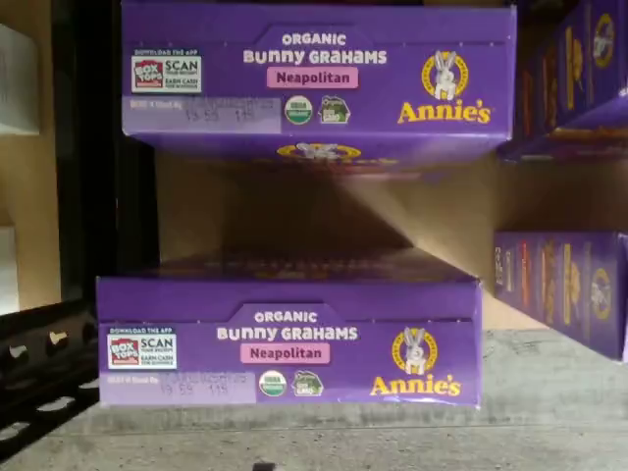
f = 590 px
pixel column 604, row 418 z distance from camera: 46 centimeters
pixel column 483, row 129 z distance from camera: 20 centimeters
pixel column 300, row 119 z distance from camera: 21 centimeters
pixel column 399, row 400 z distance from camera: 21 centimeters
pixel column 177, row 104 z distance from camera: 21 centimeters
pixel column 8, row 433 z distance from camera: 51 centimeters
